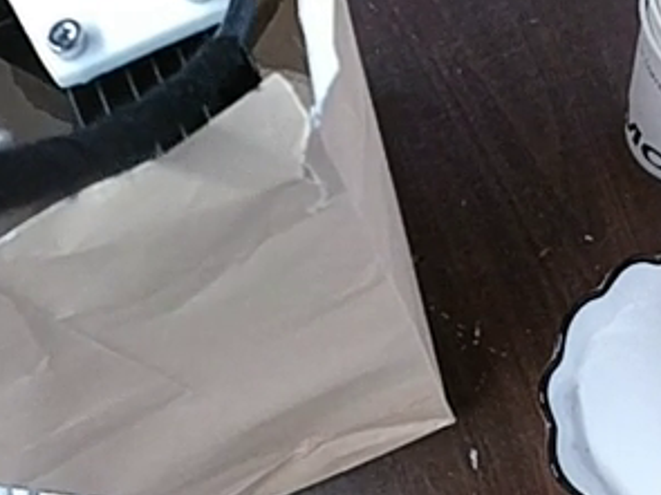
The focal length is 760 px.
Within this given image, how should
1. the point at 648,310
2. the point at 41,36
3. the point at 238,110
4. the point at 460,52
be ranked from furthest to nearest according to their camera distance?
1. the point at 460,52
2. the point at 648,310
3. the point at 41,36
4. the point at 238,110

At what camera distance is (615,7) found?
0.411 metres

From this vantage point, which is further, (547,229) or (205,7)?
(547,229)

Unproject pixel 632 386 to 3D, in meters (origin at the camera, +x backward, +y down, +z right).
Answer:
(-0.340, 0.066, 0.144)

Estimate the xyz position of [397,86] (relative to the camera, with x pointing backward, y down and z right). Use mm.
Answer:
(-415, -89, 37)

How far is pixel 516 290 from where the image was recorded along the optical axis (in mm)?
373

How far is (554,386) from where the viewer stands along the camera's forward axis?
31.5cm

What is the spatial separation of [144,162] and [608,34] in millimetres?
371

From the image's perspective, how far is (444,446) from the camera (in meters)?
0.356

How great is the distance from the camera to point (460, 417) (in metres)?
0.358

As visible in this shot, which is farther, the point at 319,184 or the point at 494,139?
the point at 494,139

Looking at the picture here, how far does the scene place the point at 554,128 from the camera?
39.5 centimetres

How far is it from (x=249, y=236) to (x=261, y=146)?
0.066ft

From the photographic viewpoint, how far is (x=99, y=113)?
0.424 feet

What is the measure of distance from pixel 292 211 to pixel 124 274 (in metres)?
0.029

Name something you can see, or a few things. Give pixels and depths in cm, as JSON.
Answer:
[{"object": "counter", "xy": [518, 43], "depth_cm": 41.3}]

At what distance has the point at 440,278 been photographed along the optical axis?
1.249ft

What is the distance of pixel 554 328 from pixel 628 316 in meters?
0.039
